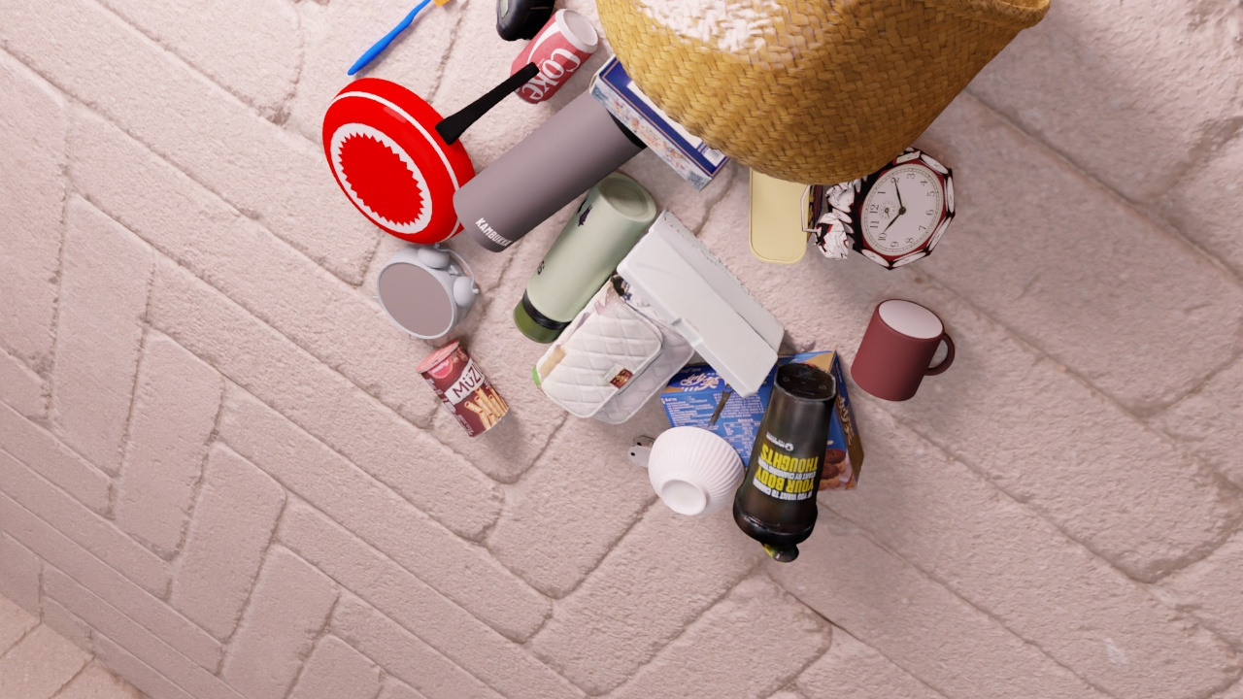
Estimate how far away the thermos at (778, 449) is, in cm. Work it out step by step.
Edge pixels: (825, 370), (766, 550)
Real size across the view ≈ 20.8 cm
Size in the image = √((825 − 766)² + (550 − 370)²) = 189 px
Focal length ≈ 890 px
Distance from the camera = focal length × real size ÷ size in the image = 890 × 20.8 ÷ 189 = 97.9 cm
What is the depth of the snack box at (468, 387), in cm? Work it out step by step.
Edge pixels: (434, 350), (494, 426)
Real size across the view ≈ 13.2 cm
Size in the image = √((494 − 434)² + (426 − 350)²) = 97 px
Distance from the camera = focal length × real size ÷ size in the image = 890 × 13.2 ÷ 97 = 121.1 cm
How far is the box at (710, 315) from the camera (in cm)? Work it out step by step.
Edge pixels: (640, 240), (770, 371)
Real size across the view ≈ 19.9 cm
Size in the image = √((770 − 640)² + (371 − 240)²) = 185 px
Distance from the camera = focal length × real size ÷ size in the image = 890 × 19.9 ÷ 185 = 95.7 cm
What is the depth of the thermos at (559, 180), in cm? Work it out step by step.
Edge pixels: (465, 232), (615, 119)
Real size across the view ≈ 19.6 cm
Size in the image = √((615 − 465)² + (232 − 119)²) = 188 px
Distance from the camera = focal length × real size ÷ size in the image = 890 × 19.6 ÷ 188 = 92.8 cm
